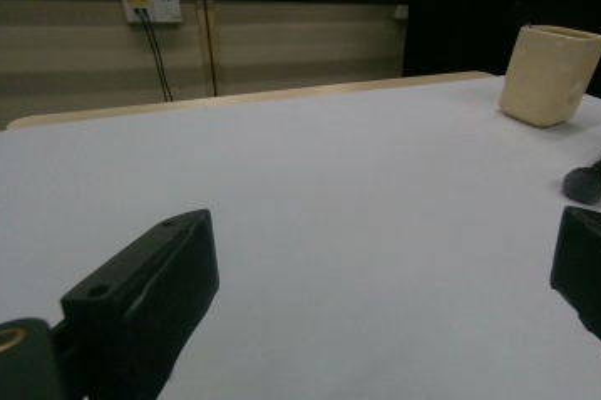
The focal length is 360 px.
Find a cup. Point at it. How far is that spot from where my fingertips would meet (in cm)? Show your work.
Where the fingertips would meet: at (379, 223), depth ≈ 11.4 cm
Cup: at (556, 54), depth ≈ 41.6 cm
Forward = object depth − fingertip depth = 41.6 − 11.4 = 30.2 cm
Right of the fingertips ≈ 23.0 cm
Down from the fingertips ≈ -17.5 cm
Straight-line distance = √(forward² + right² + down²) = √(30.2² + 23.0² + (-17.5)²) = 41.8 cm
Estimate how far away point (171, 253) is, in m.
0.071
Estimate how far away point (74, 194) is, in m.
0.270
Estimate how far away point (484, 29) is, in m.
1.176
